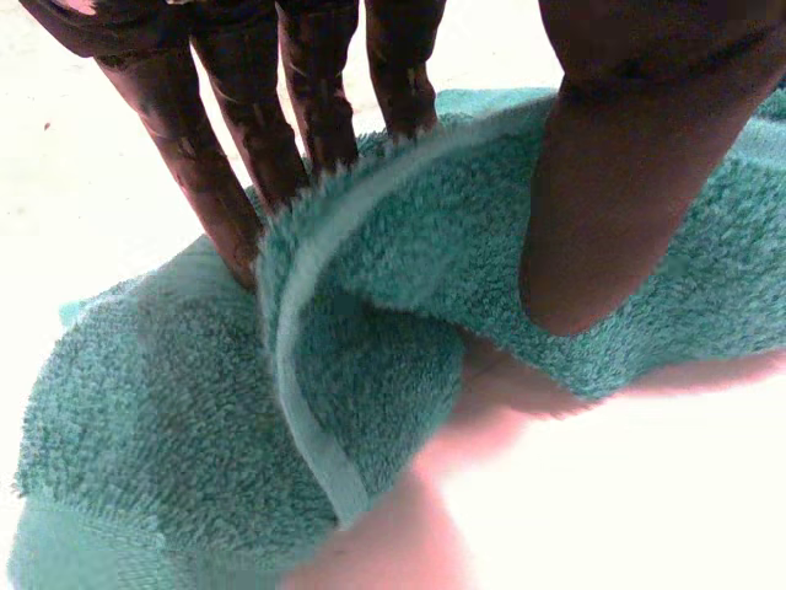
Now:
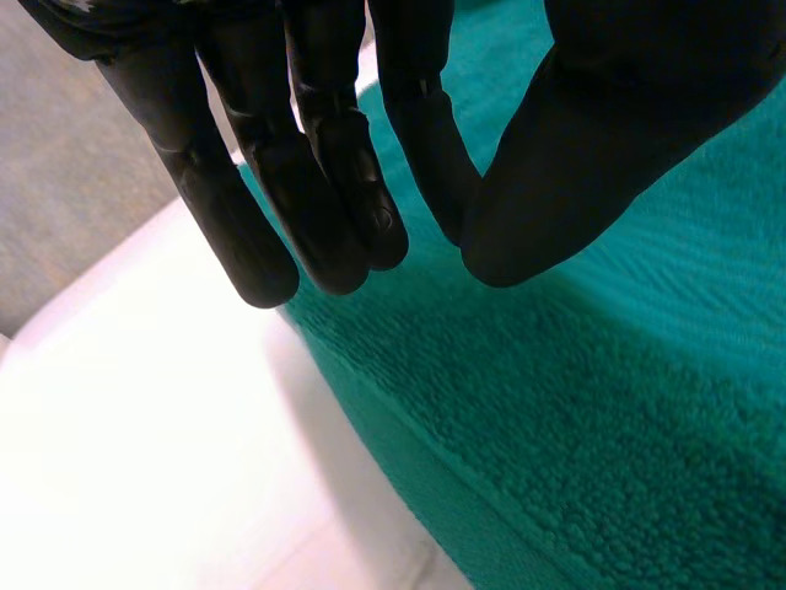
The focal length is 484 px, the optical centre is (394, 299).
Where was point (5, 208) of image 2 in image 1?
out of view
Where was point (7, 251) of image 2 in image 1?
out of view
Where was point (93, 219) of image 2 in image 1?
out of view
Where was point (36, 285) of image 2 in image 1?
out of view
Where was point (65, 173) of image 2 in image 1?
out of view
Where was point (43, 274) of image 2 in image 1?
out of view
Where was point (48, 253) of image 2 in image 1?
out of view
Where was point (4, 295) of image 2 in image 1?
out of view
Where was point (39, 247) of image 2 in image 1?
out of view
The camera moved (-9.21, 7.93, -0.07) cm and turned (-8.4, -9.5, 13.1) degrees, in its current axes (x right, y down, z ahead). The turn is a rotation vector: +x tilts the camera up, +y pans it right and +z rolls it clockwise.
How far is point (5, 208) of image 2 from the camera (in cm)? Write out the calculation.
In image 1: out of view, so can't triangulate
Depth by eye ~ 51.3 cm
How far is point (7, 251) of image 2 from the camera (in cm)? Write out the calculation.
In image 1: out of view, so can't triangulate
Depth by eye ~ 52.8 cm
